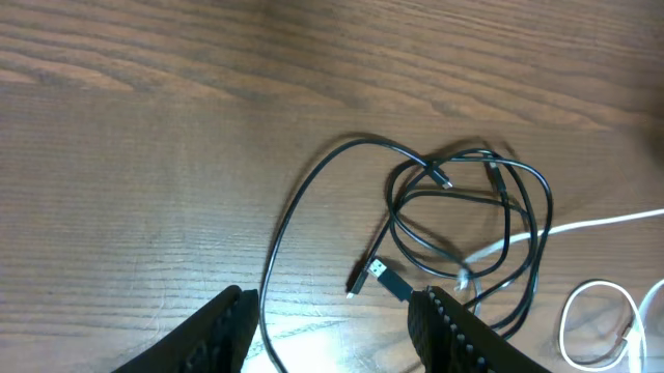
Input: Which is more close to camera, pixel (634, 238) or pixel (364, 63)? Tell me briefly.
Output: Between pixel (364, 63) and pixel (634, 238), the nearer to the camera turns out to be pixel (364, 63).
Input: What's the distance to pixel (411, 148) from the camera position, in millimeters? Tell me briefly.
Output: From where the picture was taken, pixel (411, 148) is about 296 mm away.
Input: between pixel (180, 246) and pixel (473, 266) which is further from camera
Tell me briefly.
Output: Comparing how far pixel (180, 246) and pixel (473, 266) are from the camera, the farther is pixel (473, 266).
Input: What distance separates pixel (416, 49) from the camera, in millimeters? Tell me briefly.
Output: The distance from the camera to pixel (416, 49) is 294 mm.
